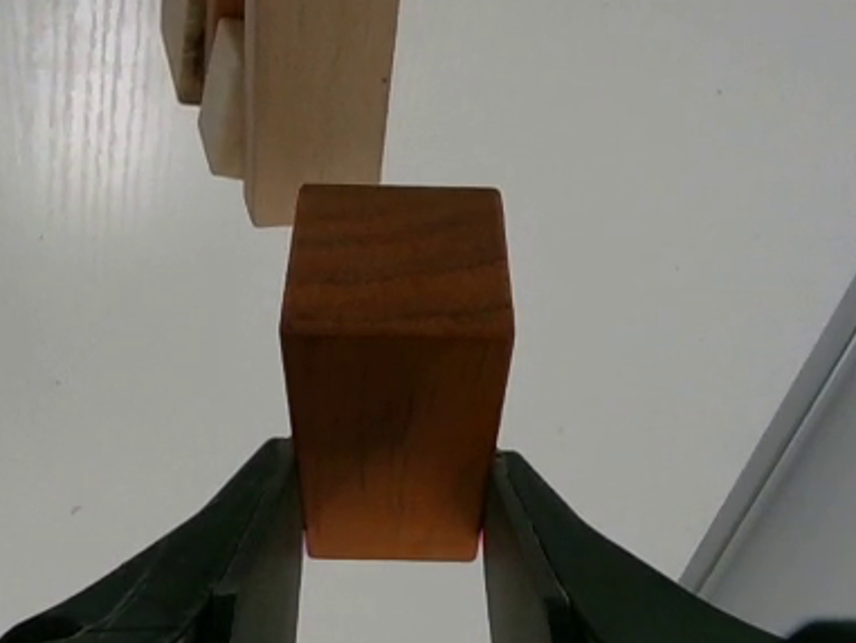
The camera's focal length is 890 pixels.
0.04 m of clearance, enough for the small reddish-brown block at (396, 327)? Yes or no? -> Yes
I want to know how far the small reddish-brown block at (396, 327) is from the camera. (Unit: m) -> Approximately 0.109 m
